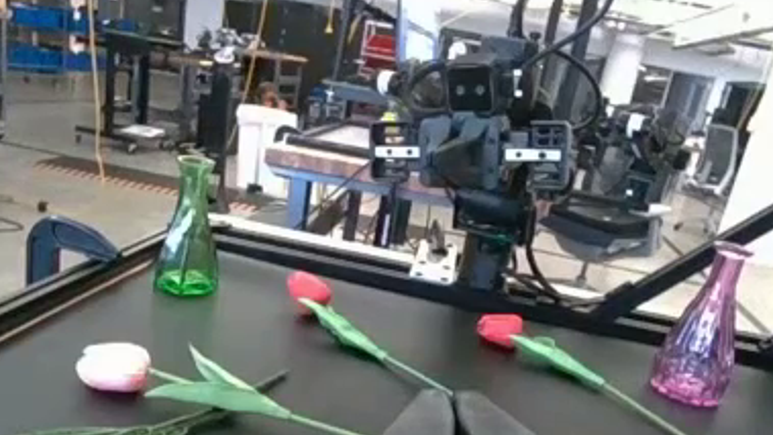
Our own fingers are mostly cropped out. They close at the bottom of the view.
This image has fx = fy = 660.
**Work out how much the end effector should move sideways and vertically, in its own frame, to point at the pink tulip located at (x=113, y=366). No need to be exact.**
20 cm left, 13 cm down

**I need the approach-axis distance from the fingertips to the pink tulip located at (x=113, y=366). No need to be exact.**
~31 cm

